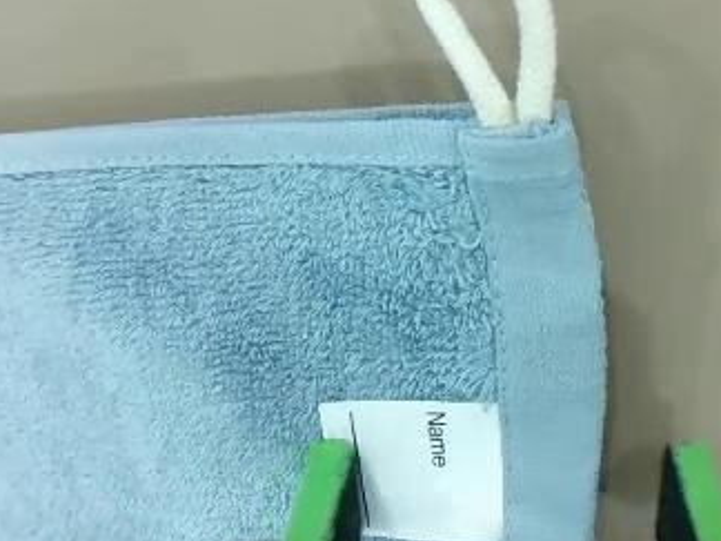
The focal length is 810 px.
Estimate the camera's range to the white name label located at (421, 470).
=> around 0.151 m
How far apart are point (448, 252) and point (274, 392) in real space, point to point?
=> around 0.045 m
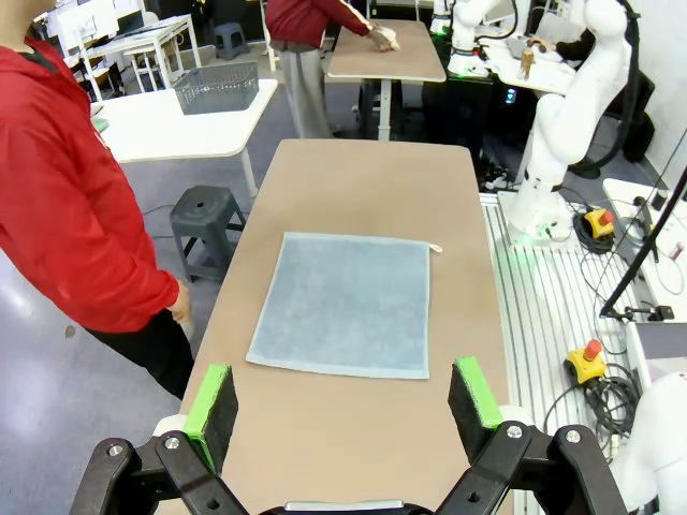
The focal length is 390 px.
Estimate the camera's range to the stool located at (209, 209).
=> around 1.669 m
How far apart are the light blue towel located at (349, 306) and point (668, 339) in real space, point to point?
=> around 0.852 m
